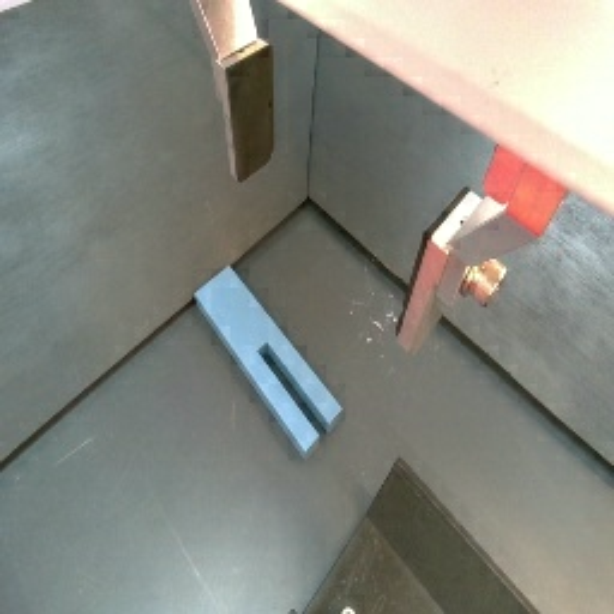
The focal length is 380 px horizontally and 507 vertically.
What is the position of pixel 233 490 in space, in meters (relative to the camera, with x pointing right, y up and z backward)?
(-0.049, -0.100, -0.277)

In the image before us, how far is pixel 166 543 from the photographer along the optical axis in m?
0.260

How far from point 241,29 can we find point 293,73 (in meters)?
0.261

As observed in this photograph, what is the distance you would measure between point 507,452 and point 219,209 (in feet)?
0.955

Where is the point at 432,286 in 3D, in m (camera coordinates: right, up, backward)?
(0.042, 0.005, -0.118)

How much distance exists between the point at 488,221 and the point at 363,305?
0.257 metres

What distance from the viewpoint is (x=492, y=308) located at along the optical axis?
31.7 cm

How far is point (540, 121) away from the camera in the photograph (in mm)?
60

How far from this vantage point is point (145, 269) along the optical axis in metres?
0.324

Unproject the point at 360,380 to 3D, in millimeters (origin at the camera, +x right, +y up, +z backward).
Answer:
(52, -45, -319)

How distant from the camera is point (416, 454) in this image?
0.289 metres

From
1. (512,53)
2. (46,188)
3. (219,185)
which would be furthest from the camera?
(219,185)

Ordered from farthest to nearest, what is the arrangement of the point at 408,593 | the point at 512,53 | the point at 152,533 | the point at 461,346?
1. the point at 461,346
2. the point at 152,533
3. the point at 408,593
4. the point at 512,53

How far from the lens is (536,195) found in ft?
0.286

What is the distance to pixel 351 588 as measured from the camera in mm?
241

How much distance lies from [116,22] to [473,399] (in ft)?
1.231

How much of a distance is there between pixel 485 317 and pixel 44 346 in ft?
1.178

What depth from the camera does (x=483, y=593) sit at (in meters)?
0.222

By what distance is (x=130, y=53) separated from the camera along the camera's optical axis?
1.018ft

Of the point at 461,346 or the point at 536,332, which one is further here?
the point at 461,346

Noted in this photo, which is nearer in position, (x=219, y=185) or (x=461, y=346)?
(x=461, y=346)

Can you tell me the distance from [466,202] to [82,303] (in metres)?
0.293

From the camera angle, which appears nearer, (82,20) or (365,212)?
(82,20)
